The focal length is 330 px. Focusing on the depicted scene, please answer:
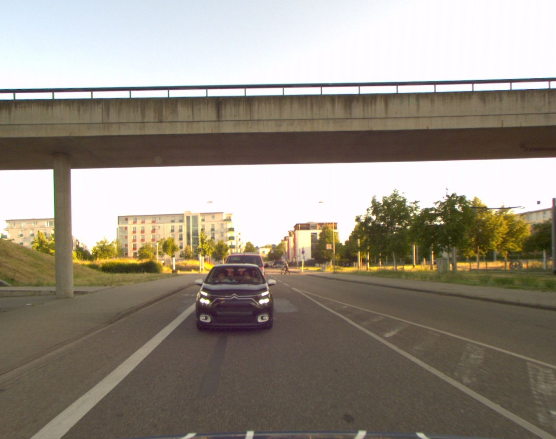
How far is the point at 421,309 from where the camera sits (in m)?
11.2

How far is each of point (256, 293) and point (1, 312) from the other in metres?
8.59

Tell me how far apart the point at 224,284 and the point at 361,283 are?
16839 mm

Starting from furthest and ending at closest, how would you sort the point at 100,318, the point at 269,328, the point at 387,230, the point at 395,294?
the point at 387,230
the point at 395,294
the point at 100,318
the point at 269,328

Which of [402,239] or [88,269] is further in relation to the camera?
[88,269]

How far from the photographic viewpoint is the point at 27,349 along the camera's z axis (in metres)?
5.52

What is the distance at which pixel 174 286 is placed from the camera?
721 inches

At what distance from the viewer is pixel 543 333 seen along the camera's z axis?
25.3 feet

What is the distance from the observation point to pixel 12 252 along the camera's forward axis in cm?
2331

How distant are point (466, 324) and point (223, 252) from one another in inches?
2048

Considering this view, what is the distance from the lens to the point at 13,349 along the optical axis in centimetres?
554

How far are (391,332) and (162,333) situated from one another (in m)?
5.25

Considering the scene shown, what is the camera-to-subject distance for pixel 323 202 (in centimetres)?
4071

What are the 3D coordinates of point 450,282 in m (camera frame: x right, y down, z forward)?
(10.23, 3.89, 20.53)

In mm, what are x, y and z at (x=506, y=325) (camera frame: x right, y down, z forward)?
(5690, 2711, 8545)

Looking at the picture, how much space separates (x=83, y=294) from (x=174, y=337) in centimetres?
904

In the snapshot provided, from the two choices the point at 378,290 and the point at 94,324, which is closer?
the point at 94,324

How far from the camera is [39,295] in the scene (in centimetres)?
1304

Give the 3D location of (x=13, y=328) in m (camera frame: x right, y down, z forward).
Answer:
(-6.34, 2.58, 7.10)

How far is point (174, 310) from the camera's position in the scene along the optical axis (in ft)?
34.2

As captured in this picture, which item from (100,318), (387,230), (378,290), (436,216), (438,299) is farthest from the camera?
(387,230)

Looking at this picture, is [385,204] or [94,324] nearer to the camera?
[94,324]

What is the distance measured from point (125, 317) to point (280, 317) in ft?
14.2
